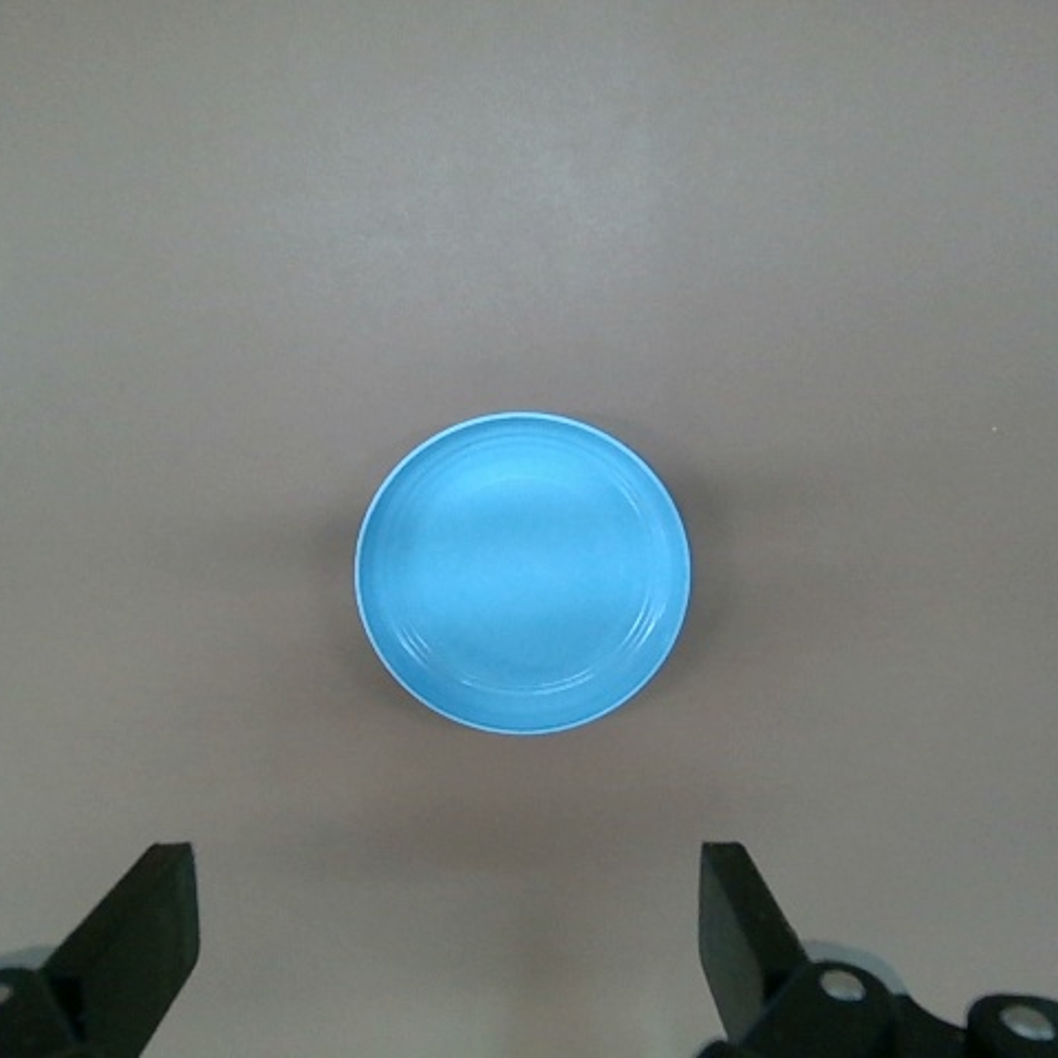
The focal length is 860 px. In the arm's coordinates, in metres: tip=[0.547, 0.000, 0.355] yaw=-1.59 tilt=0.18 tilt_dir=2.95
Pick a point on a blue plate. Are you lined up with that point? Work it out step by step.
Blue plate: pixel (521, 549)
Going straight down, the gripper lands at: (506, 485)
Gap right in the picture: about 0.009 m
Gap up in the picture: about -0.039 m
Picture right, in the arm's axes = (cos(yaw), sin(yaw)) = (cos(-1.59), sin(-1.59)) = (-0.019, -1.000)
Picture up, in the arm's axes = (-sin(yaw), cos(yaw)) = (1.000, -0.019)
Move = gap right * picture right + gap up * picture up = 0.009 * (-0.019, -1.000) + (-0.039) * (1.000, -0.019) = (-0.039, -0.008) m
New position = tip + move = (0.547, 0.000) + (-0.039, -0.008) = (0.508, -0.008) m
Length of the move = sqrt((-0.039)^2 + (-0.008)^2) = 0.040 m
Lined up (within 0.02 m)? 0.040 >= 0.02, so no
